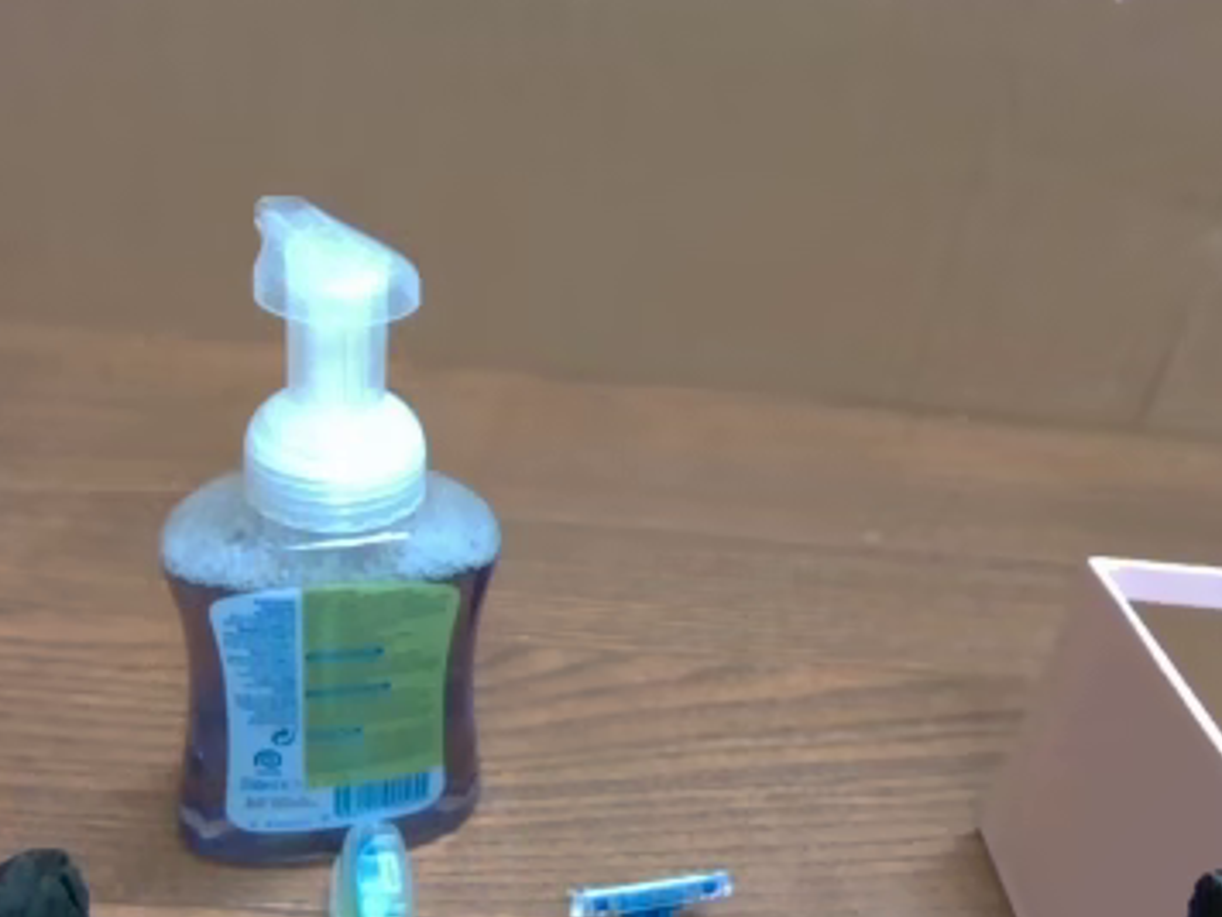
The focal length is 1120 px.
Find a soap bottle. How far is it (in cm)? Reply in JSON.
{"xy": [331, 544], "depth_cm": 25.8}
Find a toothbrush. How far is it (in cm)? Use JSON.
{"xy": [375, 911], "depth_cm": 27.5}
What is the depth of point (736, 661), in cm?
40.6
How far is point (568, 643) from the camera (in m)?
0.402
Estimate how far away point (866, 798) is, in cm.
35.4
